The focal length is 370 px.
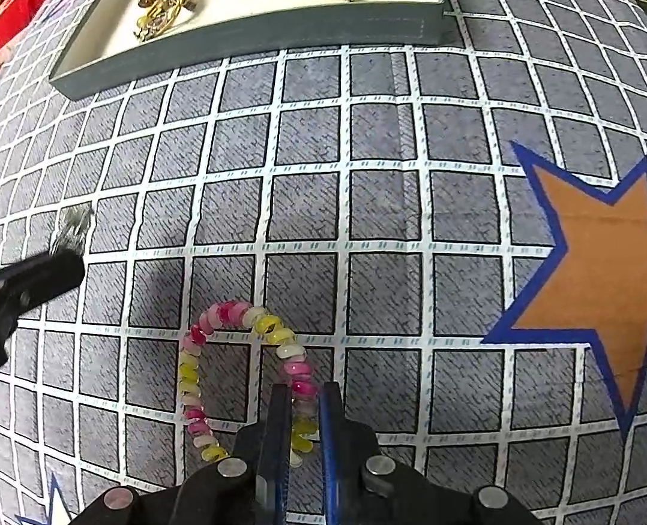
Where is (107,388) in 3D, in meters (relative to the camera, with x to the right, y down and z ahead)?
(-0.122, 0.069, 0.174)

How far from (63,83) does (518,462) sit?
387 mm

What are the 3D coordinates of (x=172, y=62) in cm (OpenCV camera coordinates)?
(-10.2, -14.4, 21.7)

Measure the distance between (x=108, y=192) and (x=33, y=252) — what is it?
0.081 meters

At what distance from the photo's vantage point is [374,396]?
153 millimetres

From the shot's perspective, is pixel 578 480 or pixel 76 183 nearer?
pixel 578 480

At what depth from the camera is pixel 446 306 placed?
0.158m

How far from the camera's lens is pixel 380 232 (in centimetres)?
17.0

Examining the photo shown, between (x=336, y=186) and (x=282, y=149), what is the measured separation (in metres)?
0.038

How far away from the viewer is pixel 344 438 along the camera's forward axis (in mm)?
82

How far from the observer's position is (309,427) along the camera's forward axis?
120 millimetres

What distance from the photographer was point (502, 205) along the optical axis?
16.5 cm

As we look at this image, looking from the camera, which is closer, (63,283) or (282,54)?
(63,283)

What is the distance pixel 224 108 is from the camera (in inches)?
8.08

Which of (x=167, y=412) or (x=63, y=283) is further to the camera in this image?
(x=167, y=412)

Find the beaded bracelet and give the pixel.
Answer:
[245, 368]

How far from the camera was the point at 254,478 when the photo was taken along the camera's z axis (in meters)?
0.068

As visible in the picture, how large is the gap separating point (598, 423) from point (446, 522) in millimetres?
136
